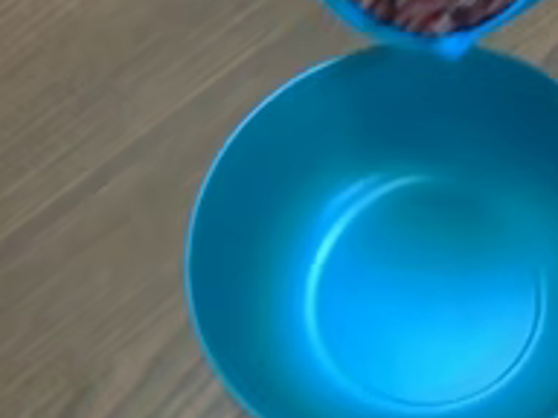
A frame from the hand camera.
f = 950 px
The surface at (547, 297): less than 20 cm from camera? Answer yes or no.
No.
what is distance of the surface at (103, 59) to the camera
53.7 cm.
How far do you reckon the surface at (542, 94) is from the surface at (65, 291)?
25.1 cm.
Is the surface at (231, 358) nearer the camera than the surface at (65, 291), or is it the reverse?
The surface at (231, 358).
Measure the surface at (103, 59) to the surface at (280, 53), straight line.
9.5 cm.
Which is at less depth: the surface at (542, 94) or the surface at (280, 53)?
The surface at (542, 94).
